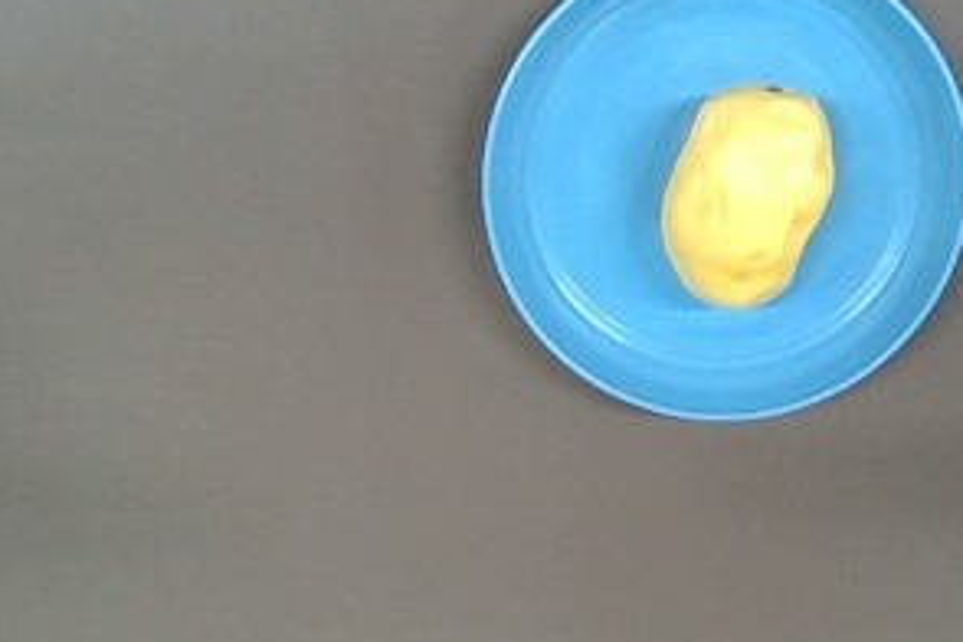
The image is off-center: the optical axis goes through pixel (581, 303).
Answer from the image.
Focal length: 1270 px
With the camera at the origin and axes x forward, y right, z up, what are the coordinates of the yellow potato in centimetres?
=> (48.6, 6.4, 4.0)
